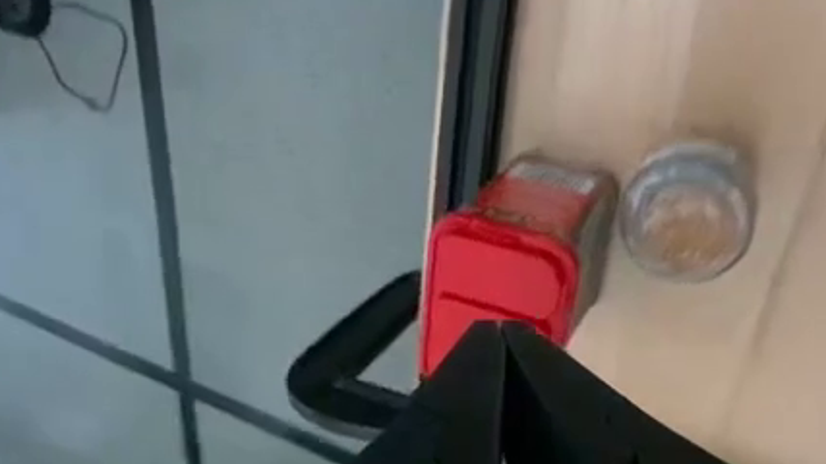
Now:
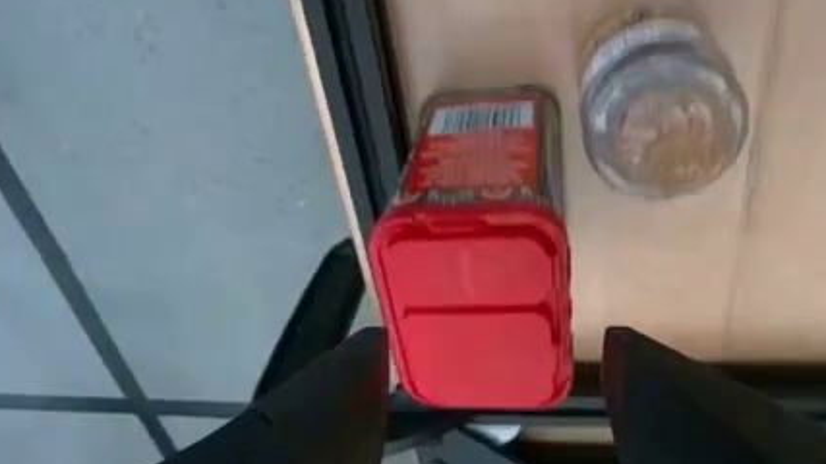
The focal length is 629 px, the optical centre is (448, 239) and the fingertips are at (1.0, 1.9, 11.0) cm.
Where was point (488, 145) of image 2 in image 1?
[546, 195]
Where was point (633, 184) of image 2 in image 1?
[647, 255]
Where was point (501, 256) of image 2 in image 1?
[524, 270]
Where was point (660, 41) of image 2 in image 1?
[703, 154]
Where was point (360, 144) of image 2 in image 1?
[455, 164]
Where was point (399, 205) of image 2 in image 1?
[464, 212]
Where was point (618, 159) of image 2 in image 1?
[639, 229]
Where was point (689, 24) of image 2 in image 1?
[733, 149]
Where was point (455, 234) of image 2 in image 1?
[496, 242]
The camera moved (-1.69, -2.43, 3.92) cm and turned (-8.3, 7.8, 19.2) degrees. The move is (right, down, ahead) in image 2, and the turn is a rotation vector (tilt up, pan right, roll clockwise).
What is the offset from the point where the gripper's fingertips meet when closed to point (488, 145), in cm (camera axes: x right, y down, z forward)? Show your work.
In image 1: (546, 195)
Lens distortion: small
Corrected for the turn = (546, 195) rotated by (8.3, -7.8, -19.2) degrees = (427, 88)
Shift in x = 427 − 488 = -61 px
Pixels from centre = 427 − 448 = -21 px
Depth = (focal length × move right − pixels from centre × move ahead) / shift = (629 × (-1.69) − (-21) × 3.92) / (-61) = (-1063.01 − (-82.32)) / (-61) = -980.69 / (-61) = 16.1 cm
Right of the camera = (x − centre x) × depth / focal length = (488 − 448) × 16.1 / 629 = 1.0 cm
Down from the camera = (y − centre y) × depth / focal length = (145 − 239) × 16.1 / 629 = -2.4 cm
From the fingertips = (right, down, depth) − fingertips = (1.0, -2.4, 16.1) − (1.0, 1.9, 11.0) = (0.0, -4.3, 5.1) cm
Between the fingers? no
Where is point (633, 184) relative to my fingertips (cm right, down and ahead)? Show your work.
In image 1: (647, 255)
Lens distortion: small
Corrected for the turn = (647, 255) rotated by (8.3, -7.8, -19.2) degrees = (539, 115)
Shift in x = 539 − 633 = -94 px
Pixels from centre = 539 − 448 = 91 px
Depth = (focal length × move right − pixels from centre × move ahead) / shift = (629 × (-1.69) − 91 × 3.92) / (-94) = (-1063.01 − 356.72) / (-94) = -1419.73 / (-94) = 15.1 cm
Right of the camera = (x − centre x) × depth / focal length = (633 − 448) × 15.1 / 629 = 4.4 cm
Down from the camera = (y − centre y) × depth / focal length = (184 − 239) × 15.1 / 629 = -1.3 cm
From the fingertips = (right, down, depth) − fingertips = (4.4, -1.3, 15.1) − (1.0, 1.9, 11.0) = (3.4, -3.2, 4.1) cm
Between the fingers? no
